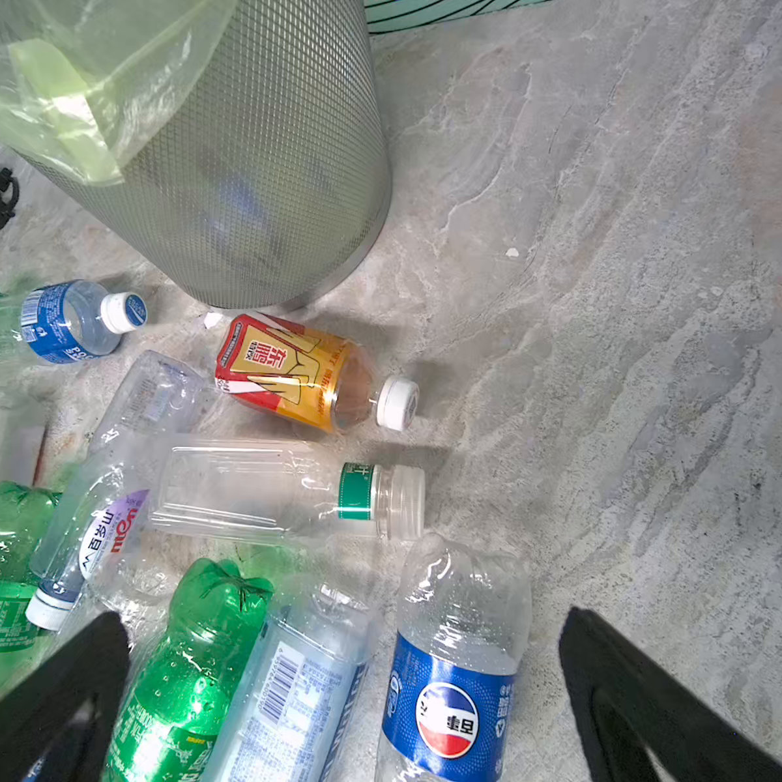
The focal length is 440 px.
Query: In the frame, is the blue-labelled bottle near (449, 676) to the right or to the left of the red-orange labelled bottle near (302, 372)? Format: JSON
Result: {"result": "right"}
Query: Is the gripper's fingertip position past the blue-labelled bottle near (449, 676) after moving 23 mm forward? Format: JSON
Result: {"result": false}
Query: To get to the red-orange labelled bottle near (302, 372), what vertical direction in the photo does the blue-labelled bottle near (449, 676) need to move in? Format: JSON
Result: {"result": "up"}
